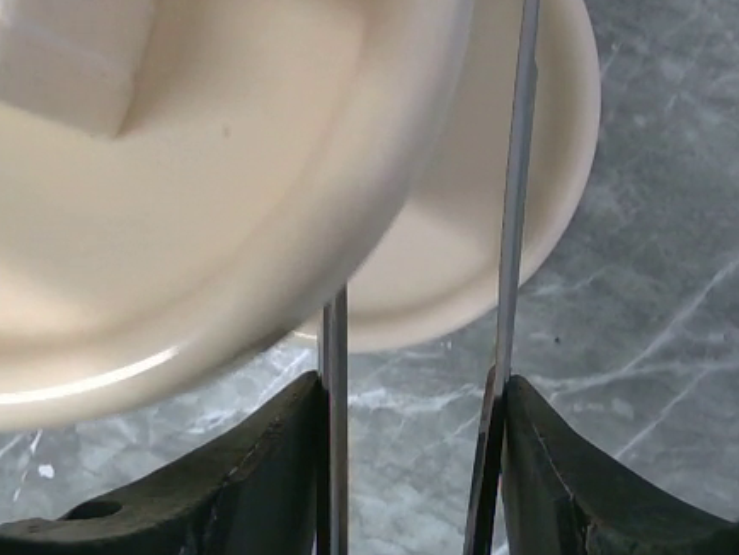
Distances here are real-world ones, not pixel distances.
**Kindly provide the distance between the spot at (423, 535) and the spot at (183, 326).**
186 millimeters.

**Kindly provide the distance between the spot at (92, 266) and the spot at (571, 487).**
76 millimeters.

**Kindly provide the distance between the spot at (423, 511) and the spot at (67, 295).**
182 millimeters.

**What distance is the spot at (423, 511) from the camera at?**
250 millimeters.

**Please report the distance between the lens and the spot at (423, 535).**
251 millimeters.

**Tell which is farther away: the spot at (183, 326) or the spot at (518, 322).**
The spot at (518, 322).

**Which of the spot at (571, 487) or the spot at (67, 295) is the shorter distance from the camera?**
The spot at (571, 487).

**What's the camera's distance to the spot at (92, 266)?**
105 millimeters.

